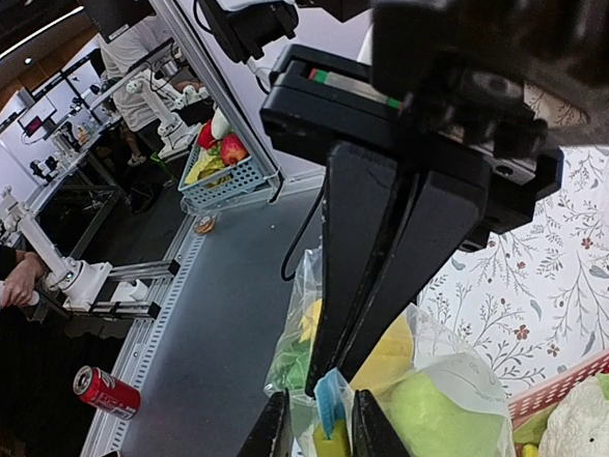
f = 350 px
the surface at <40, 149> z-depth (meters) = 2.793
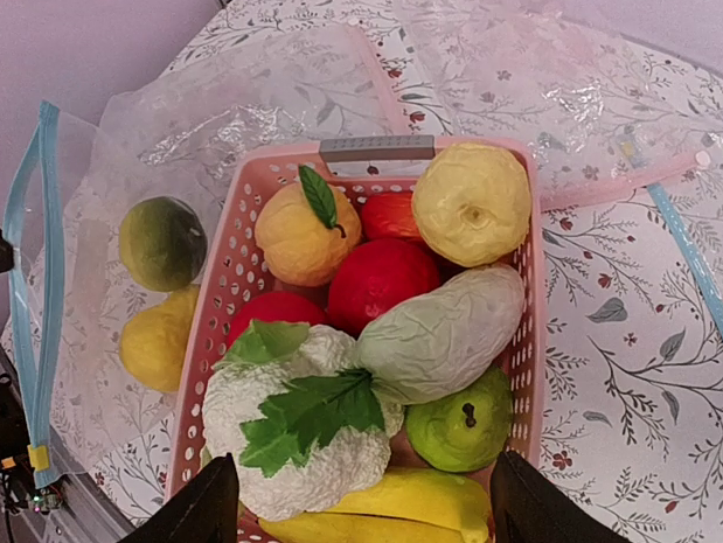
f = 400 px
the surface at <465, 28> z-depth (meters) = 0.402
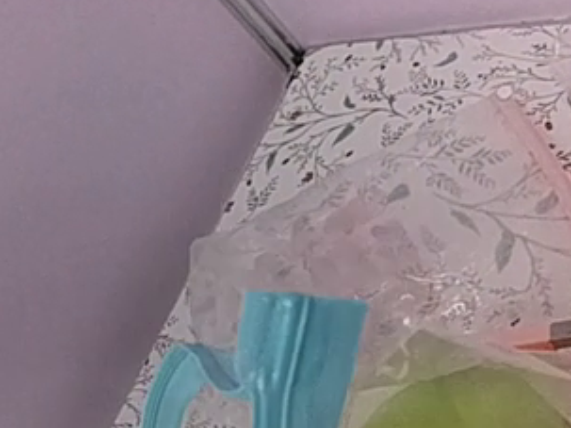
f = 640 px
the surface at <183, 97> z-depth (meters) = 0.752
